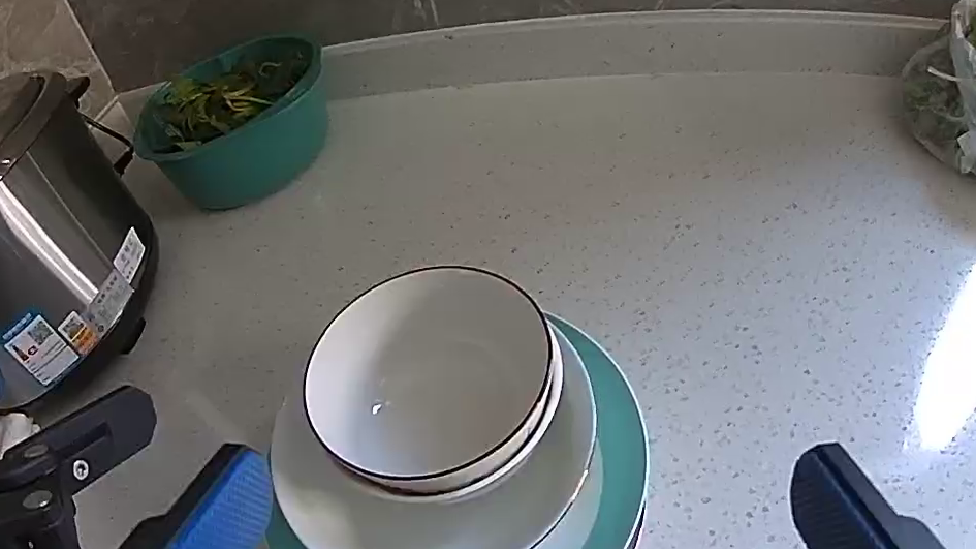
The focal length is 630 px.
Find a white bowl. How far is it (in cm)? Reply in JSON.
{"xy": [432, 378], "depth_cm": 28.7}
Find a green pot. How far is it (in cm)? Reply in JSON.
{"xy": [265, 154], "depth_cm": 48.8}
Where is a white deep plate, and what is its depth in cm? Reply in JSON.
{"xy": [374, 537], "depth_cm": 24.0}
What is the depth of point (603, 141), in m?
0.509
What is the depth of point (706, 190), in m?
0.454
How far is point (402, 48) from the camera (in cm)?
57.0
